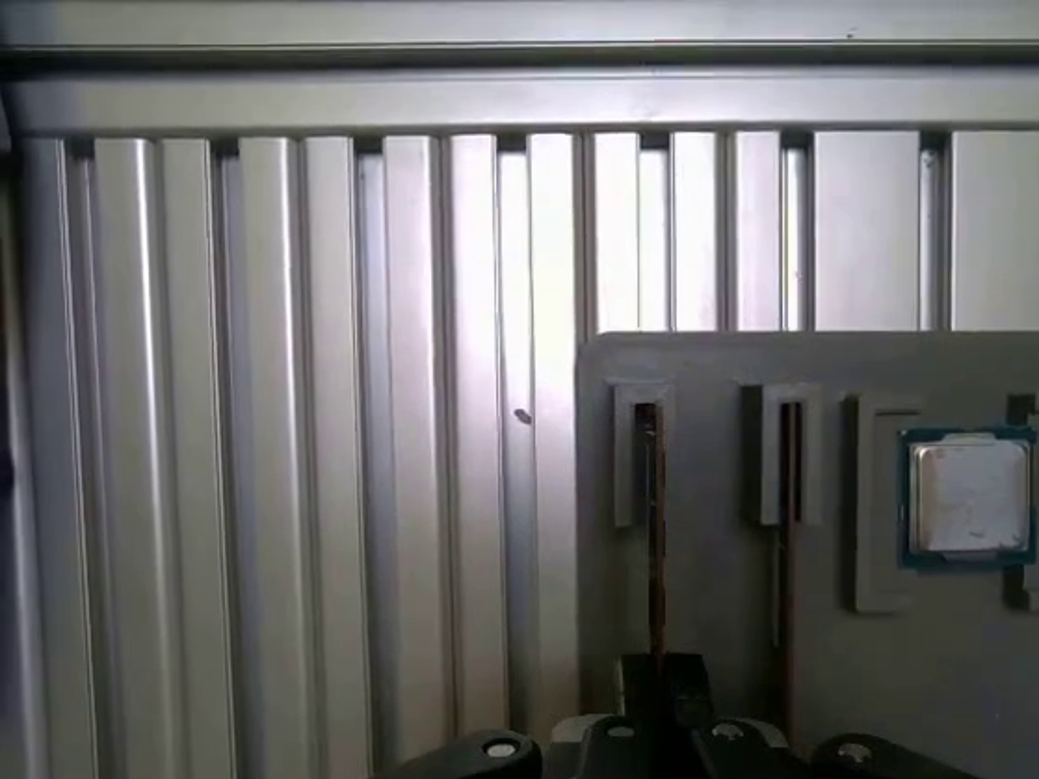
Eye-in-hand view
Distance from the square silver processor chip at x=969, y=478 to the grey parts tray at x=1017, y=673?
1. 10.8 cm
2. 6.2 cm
2.
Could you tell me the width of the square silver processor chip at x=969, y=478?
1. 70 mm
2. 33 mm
2.
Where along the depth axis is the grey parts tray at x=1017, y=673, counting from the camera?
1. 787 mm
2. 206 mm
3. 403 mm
2.
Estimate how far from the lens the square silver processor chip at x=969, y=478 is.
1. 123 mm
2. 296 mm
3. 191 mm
3.
